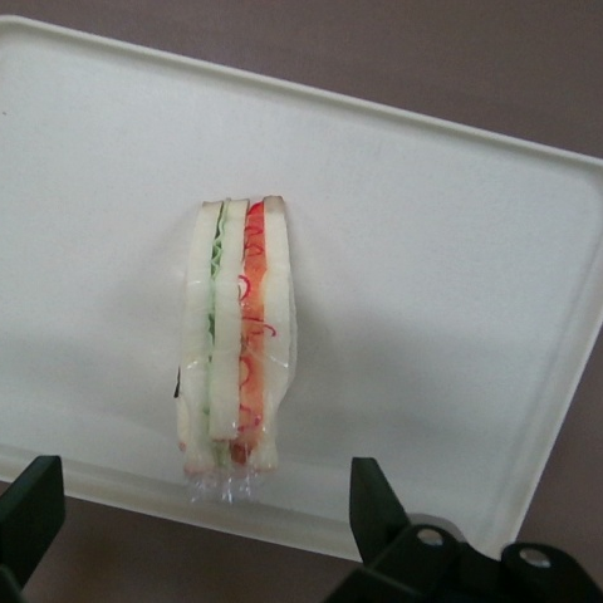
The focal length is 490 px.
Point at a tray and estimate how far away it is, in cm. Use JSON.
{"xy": [445, 275], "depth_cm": 27.7}
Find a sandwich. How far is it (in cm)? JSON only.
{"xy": [235, 333], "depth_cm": 22.1}
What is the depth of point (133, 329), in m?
0.291
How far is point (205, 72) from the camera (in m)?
0.260
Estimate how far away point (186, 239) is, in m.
0.279
